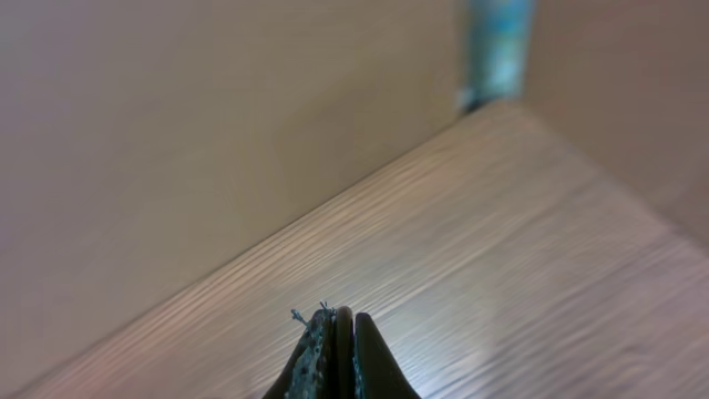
i need the depth for pixel (149, 350)
Give it in cm.
45.2 cm
how much farther is pixel (427, 115) compared to pixel (469, 288)
Give it in cm.
7.7 cm
Pixel (671, 365) from pixel (469, 288), distance? Give it in cm.
17.6 cm
Let me know the depth of pixel (72, 100). Give it in cm.
26.2 cm
Tell me the distance between the camera and pixel (481, 151). Give it in cm.
46.6 cm
I want to know how far pixel (149, 350) is from pixel (72, 100). Give it in cm.
33.1 cm
